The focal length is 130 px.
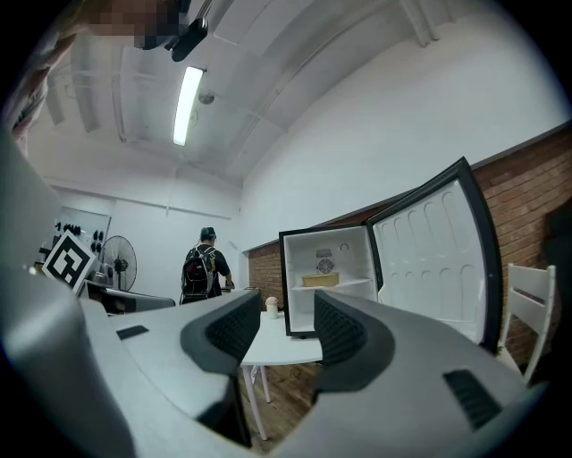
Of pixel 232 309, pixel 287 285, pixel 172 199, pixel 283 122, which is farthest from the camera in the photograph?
pixel 172 199

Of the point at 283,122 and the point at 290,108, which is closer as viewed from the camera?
the point at 290,108

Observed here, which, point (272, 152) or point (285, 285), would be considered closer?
point (285, 285)

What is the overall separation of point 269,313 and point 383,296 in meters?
0.652

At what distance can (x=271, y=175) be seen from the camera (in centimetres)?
202.2

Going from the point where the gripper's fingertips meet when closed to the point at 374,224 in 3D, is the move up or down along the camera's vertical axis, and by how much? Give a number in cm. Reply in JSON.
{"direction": "up", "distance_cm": 5.7}

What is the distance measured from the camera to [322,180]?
1244mm

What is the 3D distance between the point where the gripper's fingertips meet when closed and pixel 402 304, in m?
0.489

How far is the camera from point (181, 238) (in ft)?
6.573

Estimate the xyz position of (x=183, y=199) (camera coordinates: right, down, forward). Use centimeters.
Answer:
(-195.9, -51.3, 216.9)

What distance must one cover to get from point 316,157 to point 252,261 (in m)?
1.996

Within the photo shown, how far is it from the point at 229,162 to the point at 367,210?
8.660 feet

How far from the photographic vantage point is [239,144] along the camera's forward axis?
2110mm

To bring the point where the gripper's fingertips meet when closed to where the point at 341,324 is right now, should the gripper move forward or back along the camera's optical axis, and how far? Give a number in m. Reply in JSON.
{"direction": "back", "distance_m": 0.045}

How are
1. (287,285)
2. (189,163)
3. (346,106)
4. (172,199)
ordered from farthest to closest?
1. (189,163)
2. (172,199)
3. (346,106)
4. (287,285)

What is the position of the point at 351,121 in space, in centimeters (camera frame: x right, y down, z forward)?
(61.7, -99.8, 101.8)

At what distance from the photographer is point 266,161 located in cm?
222.2

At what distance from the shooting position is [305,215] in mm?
1369

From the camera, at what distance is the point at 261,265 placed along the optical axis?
213.5 centimetres

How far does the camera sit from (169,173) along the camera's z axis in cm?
205.0

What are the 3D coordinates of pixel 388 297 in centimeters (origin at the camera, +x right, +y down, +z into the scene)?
(36.6, 25.8, 38.5)

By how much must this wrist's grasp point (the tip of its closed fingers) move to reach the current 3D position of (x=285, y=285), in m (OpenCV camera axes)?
(0.001, 0.200, 0.436)

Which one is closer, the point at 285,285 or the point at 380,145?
the point at 285,285

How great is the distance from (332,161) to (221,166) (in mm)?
2393

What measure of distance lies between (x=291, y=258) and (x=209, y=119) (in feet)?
7.662

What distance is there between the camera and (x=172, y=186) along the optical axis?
6.776 feet

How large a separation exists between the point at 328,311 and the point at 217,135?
2676 mm
